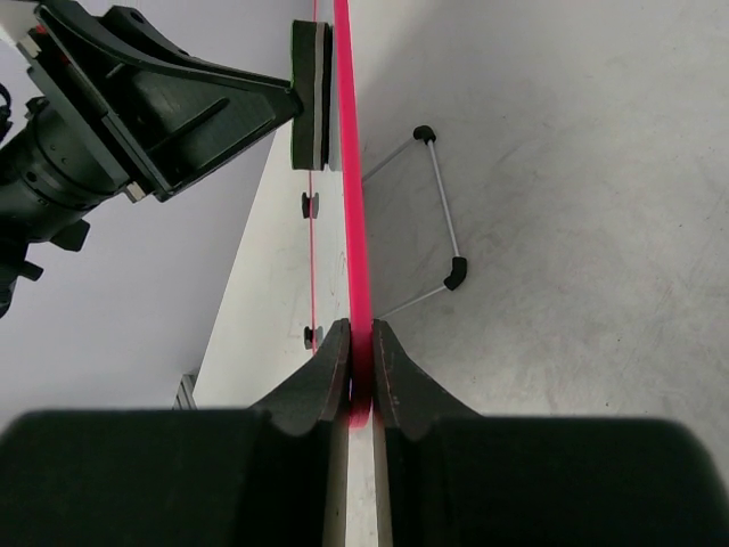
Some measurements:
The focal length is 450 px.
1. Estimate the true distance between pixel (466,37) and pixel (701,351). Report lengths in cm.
30.7 cm
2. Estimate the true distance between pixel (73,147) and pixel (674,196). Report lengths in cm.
31.8 cm
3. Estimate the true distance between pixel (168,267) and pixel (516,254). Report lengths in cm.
60.8 cm
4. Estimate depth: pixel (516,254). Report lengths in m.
0.300 m
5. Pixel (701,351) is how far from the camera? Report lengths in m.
0.209 m
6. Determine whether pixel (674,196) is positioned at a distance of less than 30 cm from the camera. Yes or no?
yes
